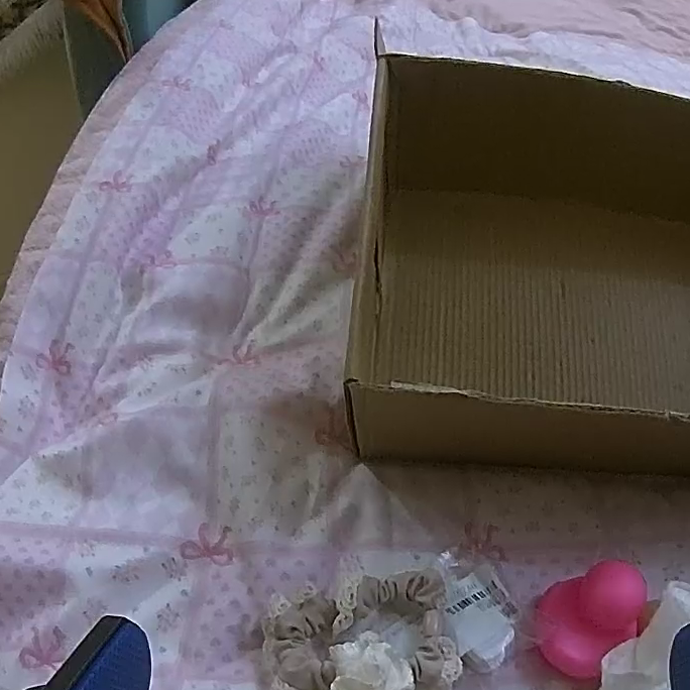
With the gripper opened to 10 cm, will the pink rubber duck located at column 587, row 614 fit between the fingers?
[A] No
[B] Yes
B

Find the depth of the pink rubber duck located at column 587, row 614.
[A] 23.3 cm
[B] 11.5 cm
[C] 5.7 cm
A

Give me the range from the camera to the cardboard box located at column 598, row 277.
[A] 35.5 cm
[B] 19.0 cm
A

